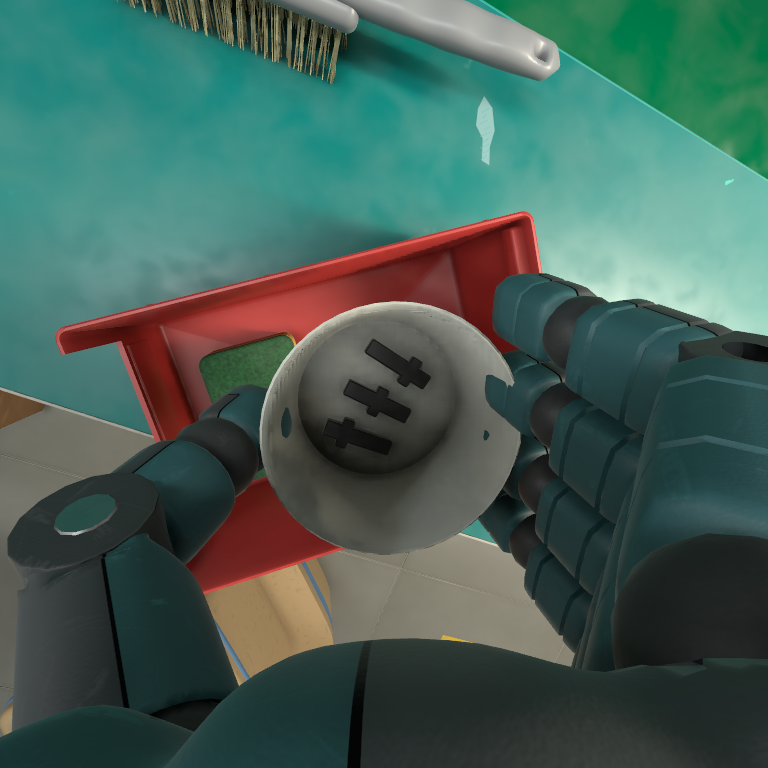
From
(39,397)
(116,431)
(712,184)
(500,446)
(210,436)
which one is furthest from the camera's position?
(116,431)

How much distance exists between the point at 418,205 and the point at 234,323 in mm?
163

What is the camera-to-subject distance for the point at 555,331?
4.89 inches

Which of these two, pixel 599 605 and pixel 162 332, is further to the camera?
pixel 162 332

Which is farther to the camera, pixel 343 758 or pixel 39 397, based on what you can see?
pixel 39 397

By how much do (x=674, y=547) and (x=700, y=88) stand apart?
453 mm

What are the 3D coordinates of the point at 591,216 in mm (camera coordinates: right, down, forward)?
(168, -135, 359)

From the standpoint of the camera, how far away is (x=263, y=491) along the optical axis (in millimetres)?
334

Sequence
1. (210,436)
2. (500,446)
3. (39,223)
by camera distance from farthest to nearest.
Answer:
(39,223) → (500,446) → (210,436)

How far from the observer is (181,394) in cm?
32.6

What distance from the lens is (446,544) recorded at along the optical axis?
1.253 meters

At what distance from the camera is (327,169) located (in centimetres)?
32.0

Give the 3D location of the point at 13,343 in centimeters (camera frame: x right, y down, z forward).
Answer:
(-25.8, -2.8, 30.9)

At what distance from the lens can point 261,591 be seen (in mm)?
951

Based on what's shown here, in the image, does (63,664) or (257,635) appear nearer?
(63,664)

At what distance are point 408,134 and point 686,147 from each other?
23.1 cm

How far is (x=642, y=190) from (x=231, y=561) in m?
0.409

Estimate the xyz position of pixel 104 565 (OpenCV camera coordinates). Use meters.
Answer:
(-0.057, 0.037, 0.091)

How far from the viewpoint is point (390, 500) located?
0.183 m

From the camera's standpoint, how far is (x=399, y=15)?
0.247 m

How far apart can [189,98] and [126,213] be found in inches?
3.46

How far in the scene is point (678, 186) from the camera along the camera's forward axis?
36.6cm

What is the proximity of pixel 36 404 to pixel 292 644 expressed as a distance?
2.552ft
